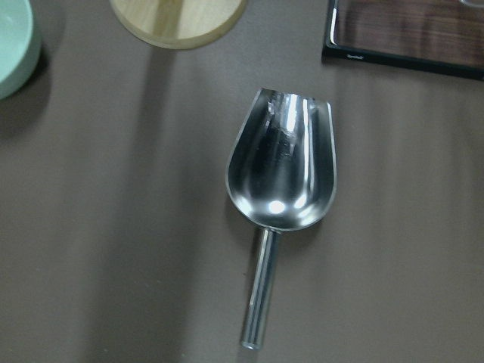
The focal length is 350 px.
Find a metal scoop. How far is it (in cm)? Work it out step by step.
Pixel: (281, 173)
Edges: (241, 342), (302, 97)
Span in pixels = sqrt((302 - 241)^2 + (342 - 97)^2) = 252 px
True span ≈ 22.8 cm
Distance from the camera = focal length * true span / span in pixels = 350 * 22.8 / 252 = 31.7 cm
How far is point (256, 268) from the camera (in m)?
0.289
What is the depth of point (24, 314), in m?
0.319
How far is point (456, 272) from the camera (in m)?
0.341
